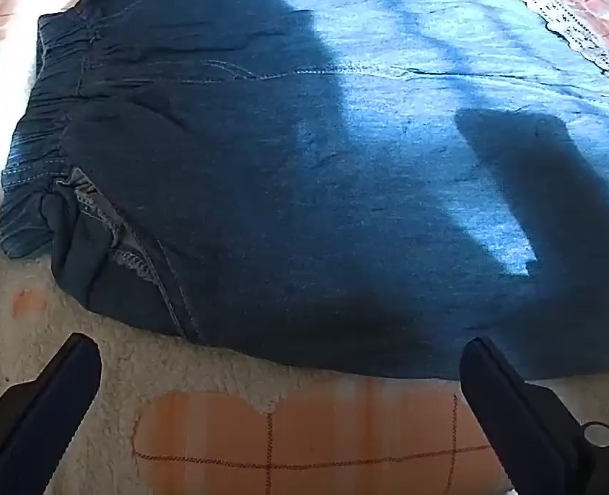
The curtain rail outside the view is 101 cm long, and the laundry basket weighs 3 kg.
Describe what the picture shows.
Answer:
A blue garment with a gathered waistband lies on a cream and orange fabric surface, partly in sunlight, with two dark gripper fingers at the lower edges of the view.
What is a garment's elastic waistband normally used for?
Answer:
It stretches to hold the garment snugly around the waist.
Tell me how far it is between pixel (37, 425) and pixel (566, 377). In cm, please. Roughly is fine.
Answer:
20 centimetres
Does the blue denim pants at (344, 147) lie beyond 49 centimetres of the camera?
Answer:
no
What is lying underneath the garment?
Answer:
A cream and orange patterned fabric
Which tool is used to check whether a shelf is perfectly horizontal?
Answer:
A spirit level
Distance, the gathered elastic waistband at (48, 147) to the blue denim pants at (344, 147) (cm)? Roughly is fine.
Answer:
14 centimetres
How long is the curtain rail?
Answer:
101 cm
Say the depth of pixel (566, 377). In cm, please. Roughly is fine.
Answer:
17 centimetres
